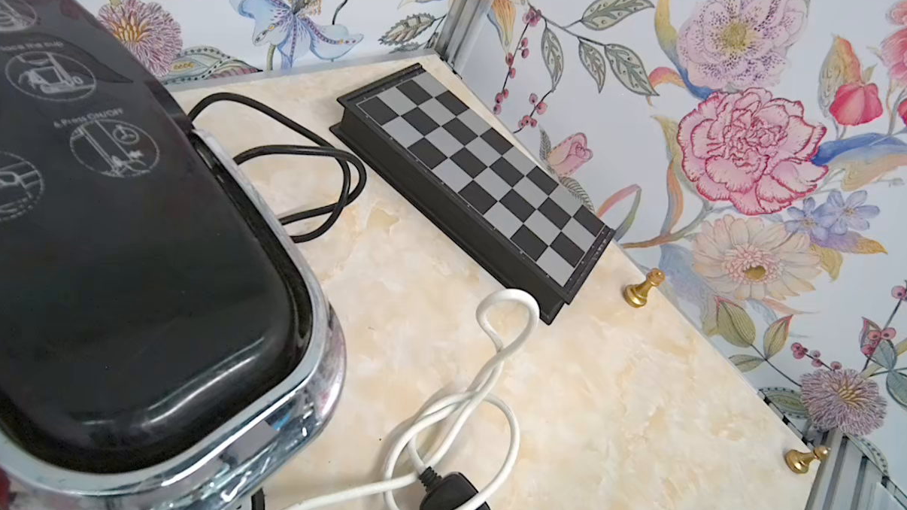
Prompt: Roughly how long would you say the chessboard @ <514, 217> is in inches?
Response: 12.4 inches

